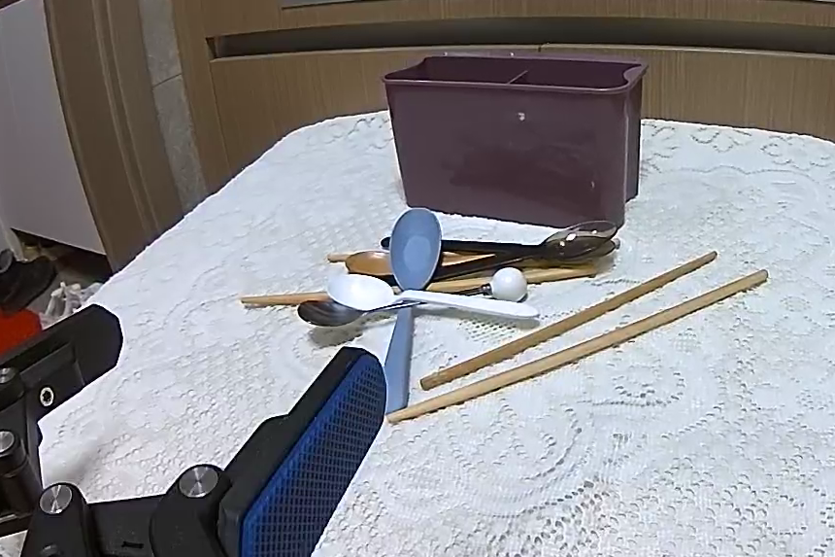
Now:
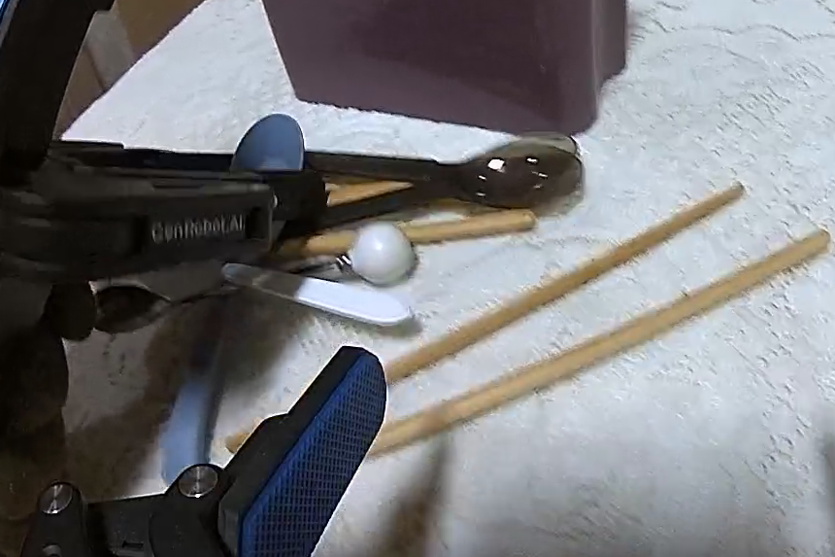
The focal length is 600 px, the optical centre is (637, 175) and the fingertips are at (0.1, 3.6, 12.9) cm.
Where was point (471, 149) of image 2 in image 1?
[548, 236]
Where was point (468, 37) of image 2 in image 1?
[547, 169]
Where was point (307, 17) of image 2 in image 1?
[425, 151]
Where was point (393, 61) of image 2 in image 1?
[486, 185]
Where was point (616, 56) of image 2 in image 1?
[633, 187]
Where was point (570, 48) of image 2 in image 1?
[609, 181]
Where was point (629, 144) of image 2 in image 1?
[646, 234]
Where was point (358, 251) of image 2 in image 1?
[496, 282]
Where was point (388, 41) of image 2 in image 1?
[483, 172]
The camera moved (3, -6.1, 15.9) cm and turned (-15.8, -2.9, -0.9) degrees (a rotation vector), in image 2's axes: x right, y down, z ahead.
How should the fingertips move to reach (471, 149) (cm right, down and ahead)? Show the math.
In image 1: (548, 236)
Lens distortion: small
With the camera's turn undone = (548, 236) rotated by (15.8, 2.9, 0.9) degrees = (579, 68)
Parallax in x = 579 - 471 = 108 px
Pixels from centre = 579 - 637 = -58 px
Depth = (focal length * move right - pixels from centre * move ahead) / parallax = (600 * 3 - (-58) * 15.9) / 108 = (1800 - (-922.2)) / 108 = 2722.2 / 108 = 25.2 cm
Right of the camera ~ -7.2 cm
Down from the camera ~ -1.1 cm
Offset = (right, down, depth) - fingertips = (-7.2, -1.1, 25.2) - (0.1, 3.6, 12.9) = (-7.3, -4.7, 12.3) cm
Between the fingers? no
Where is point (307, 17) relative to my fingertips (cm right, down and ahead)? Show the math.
In image 1: (425, 151)
Lens distortion: too large to triangulate
Depth by eye ~ 25.1 cm
Right of the camera ~ -16.0 cm
Down from the camera ~ -7.7 cm
Offset = (right, down, depth) - fingertips = (-16.0, -7.7, 25.1) - (0.1, 3.6, 12.9) = (-16.1, -11.3, 12.2) cm
Between the fingers? no
